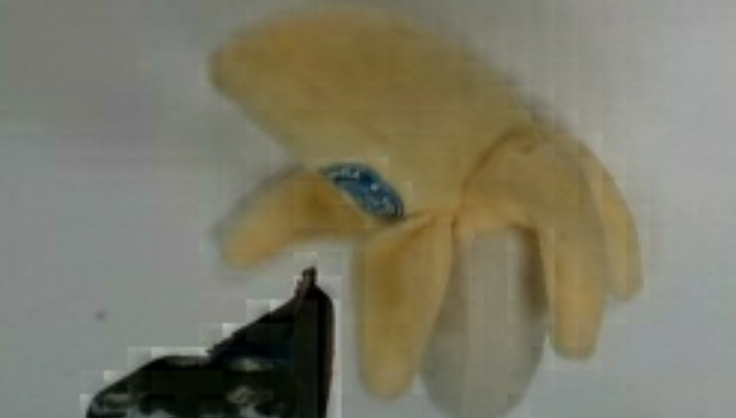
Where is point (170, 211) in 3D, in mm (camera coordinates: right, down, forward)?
(-51, 1, 239)

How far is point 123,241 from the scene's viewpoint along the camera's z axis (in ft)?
0.782

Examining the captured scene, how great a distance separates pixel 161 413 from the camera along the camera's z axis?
110mm

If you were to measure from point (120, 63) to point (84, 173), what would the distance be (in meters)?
0.031

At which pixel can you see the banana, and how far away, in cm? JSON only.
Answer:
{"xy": [437, 203], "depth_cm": 21.9}

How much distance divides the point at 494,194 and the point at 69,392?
0.118m

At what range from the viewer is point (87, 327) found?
0.236 meters

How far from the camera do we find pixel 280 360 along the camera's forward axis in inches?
4.92

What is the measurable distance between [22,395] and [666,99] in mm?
181

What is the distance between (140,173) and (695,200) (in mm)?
144

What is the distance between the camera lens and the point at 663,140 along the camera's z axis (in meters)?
0.236

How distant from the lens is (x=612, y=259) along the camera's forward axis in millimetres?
234

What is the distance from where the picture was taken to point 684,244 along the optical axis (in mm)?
235

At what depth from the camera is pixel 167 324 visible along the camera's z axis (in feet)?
0.778

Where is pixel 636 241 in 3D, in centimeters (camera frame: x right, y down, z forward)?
(6.9, 0.8, 23.5)
